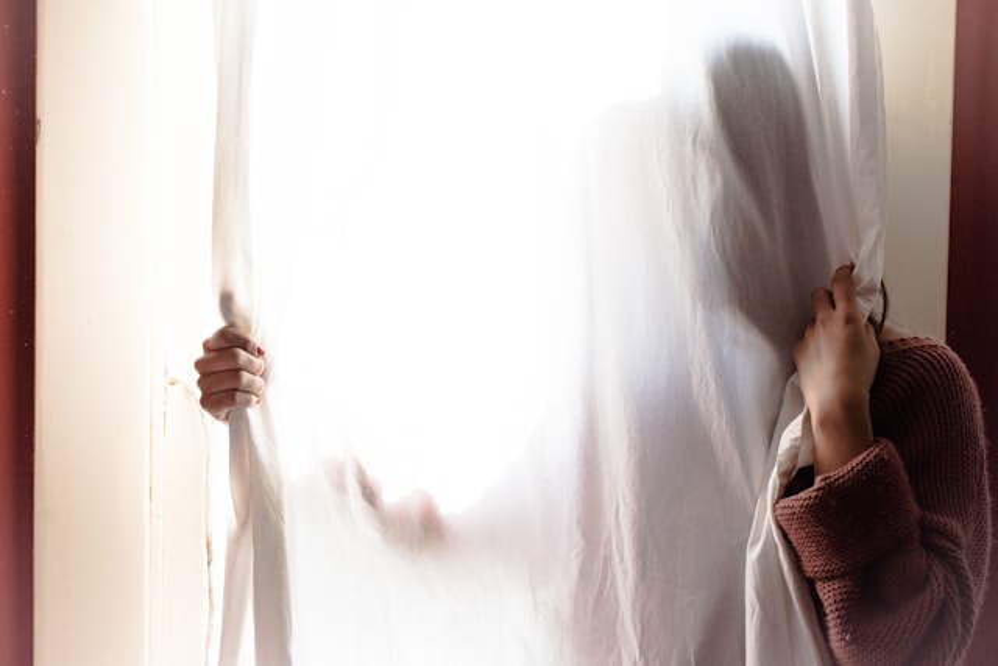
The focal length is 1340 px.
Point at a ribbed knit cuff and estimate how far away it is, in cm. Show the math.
Position in the image: (850, 515)
Edge pixels: (797, 554), (906, 474)
Size in pixels = √((906 - 797)² + (554 - 474)²) = 135 px
Actual size ≈ 12.0 cm
Depth = focal length · actual size / size in pixels = 1340 · 12.0 / 135 = 119.1 cm
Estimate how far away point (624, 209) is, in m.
1.265
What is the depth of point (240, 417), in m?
1.274
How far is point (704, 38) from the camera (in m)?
1.251
